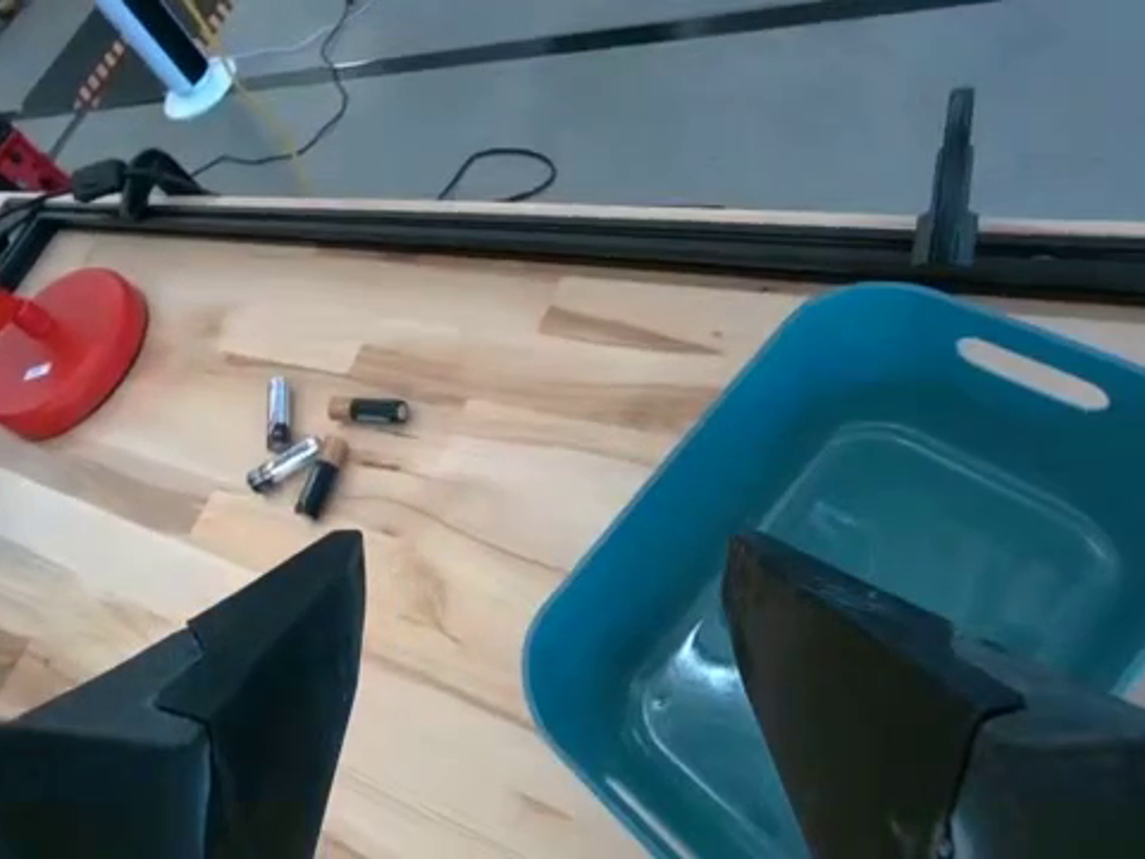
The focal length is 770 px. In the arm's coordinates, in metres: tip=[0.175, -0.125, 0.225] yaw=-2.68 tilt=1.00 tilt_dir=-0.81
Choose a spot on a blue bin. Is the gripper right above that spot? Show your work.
Blue bin: at (1007, 502)
Going straight down, the gripper lands at: (762, 794)
Gap right in the picture ~ 0.112 m
Gap up in the picture ~ 0.099 m
Picture right, in the arm's axes = (cos(yaw), sin(yaw)) = (cos(-2.68), sin(-2.68)) = (-0.895, -0.445)
Picture up, in the arm's axes = (-sin(yaw), cos(yaw)) = (0.445, -0.895)
Move = gap right * picture right + gap up * picture up = 0.112 * (-0.895, -0.445) + 0.099 * (0.445, -0.895) = (-0.056, -0.138) m
New position = tip + move = (0.175, -0.125) + (-0.056, -0.138) = (0.119, -0.263) m
Length of the move = sqrt((-0.056)**2 + (-0.138)**2) = 0.149 m
Lined up (within 0.02 m)? 0.149 >= 0.02, so no
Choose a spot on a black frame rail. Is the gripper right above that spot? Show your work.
Black frame rail: at (1060, 266)
Going straight down, the gripper lands at: (762, 794)
Gap right in the picture ~ 0.160 m
Gap up in the picture ~ 0.191 m
Picture right, in the arm's axes = (cos(yaw), sin(yaw)) = (cos(-2.68), sin(-2.68)) = (-0.895, -0.445)
Picture up, in the arm's axes = (-sin(yaw), cos(yaw)) = (0.445, -0.895)
Move = gap right * picture right + gap up * picture up = 0.160 * (-0.895, -0.445) + 0.191 * (0.445, -0.895) = (-0.058, -0.242) m
New position = tip + move = (0.175, -0.125) + (-0.058, -0.242) = (0.117, -0.367) m
Length of the move = sqrt((-0.058)**2 + (-0.242)**2) = 0.249 m
Lined up (within 0.02 m)? 0.249 >= 0.02, so no
